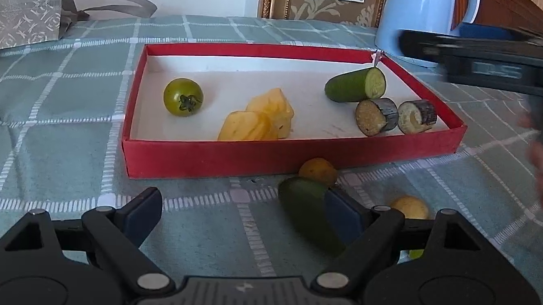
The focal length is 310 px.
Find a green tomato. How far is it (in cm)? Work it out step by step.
Location: (182, 94)
Edges: (163, 97), (203, 97)
Size in pixels = 203 − 163 = 40 px
True size ≈ 3.4 cm
Depth = focal length × true size / size in pixels = 310 × 3.4 / 40 = 26.4 cm
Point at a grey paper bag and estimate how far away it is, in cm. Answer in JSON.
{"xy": [7, 9], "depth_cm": 35.0}
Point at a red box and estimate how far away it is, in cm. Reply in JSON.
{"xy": [148, 159], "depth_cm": 18.8}
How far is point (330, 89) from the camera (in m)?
0.32
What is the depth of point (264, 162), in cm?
20.7
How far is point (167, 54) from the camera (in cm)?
34.0
